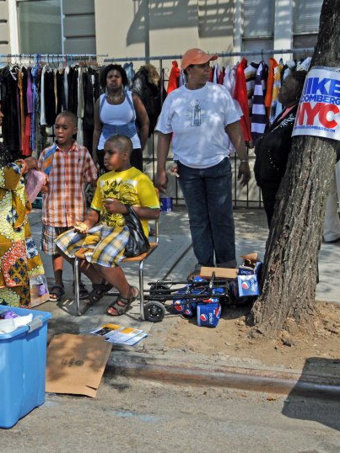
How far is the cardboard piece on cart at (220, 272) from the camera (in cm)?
628.1
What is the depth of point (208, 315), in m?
5.79
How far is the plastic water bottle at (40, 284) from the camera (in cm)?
660.5
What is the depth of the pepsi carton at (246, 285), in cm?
575.0
